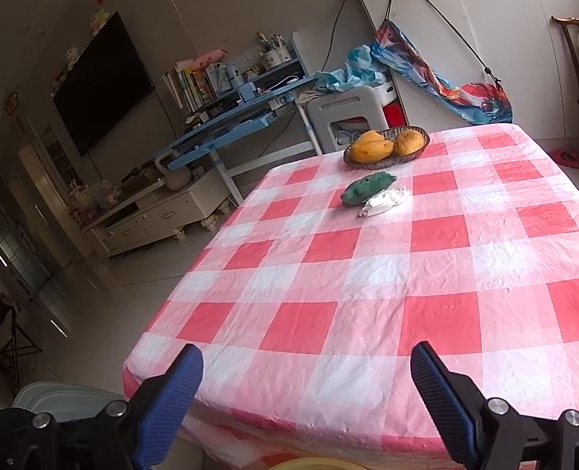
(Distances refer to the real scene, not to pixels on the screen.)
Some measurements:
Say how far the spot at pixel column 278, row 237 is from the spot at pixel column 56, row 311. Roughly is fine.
11 feet

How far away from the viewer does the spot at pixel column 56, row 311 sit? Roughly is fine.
8 feet

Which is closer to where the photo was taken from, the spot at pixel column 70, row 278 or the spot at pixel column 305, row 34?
the spot at pixel column 305, row 34

